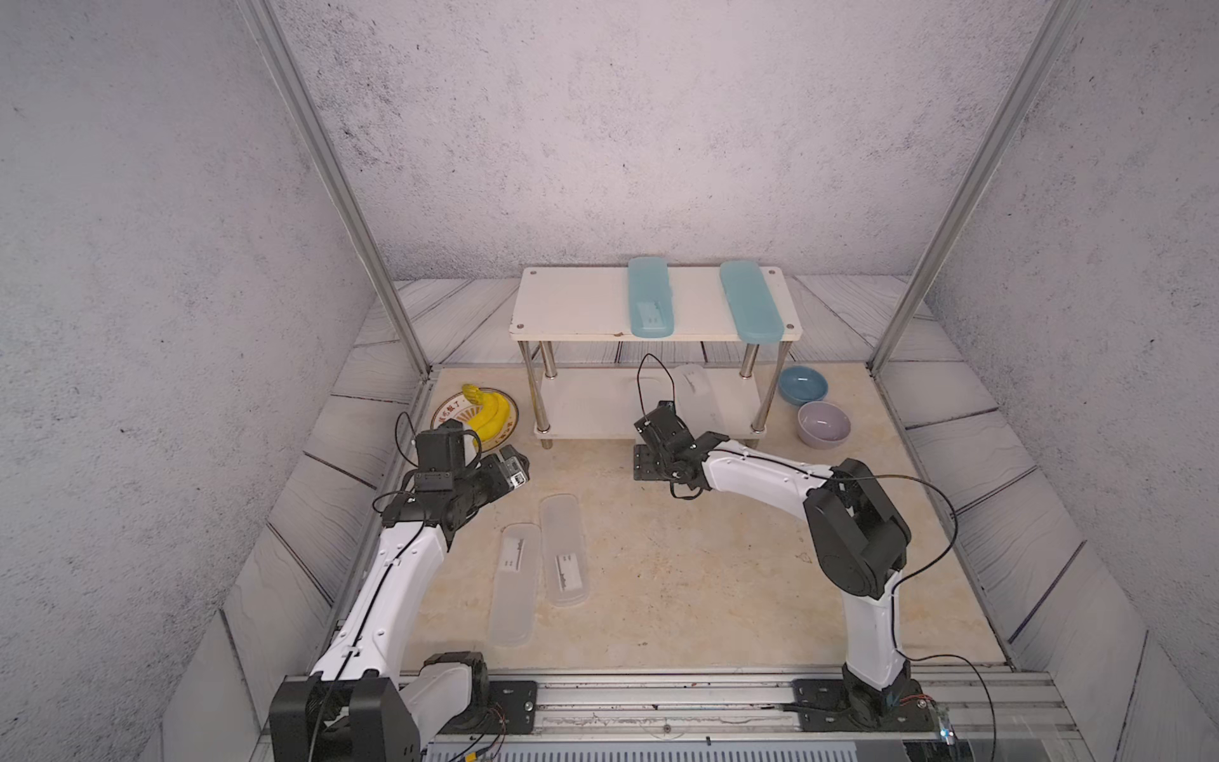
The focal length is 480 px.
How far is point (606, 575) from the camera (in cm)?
89.4
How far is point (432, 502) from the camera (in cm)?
57.6
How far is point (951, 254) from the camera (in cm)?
99.6
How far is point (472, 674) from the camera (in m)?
0.652
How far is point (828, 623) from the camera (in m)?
0.833
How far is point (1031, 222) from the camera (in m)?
0.796
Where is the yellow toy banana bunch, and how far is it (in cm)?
(490, 415), 106.5 cm
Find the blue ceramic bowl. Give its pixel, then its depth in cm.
(799, 385), 116.9 cm
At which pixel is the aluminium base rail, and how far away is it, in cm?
(995, 715), 72.1 cm
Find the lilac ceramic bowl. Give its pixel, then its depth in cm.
(821, 425), 108.1 cm
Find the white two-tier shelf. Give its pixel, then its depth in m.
(586, 376), 1.127 m
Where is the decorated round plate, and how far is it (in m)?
(455, 406), 1.145 m
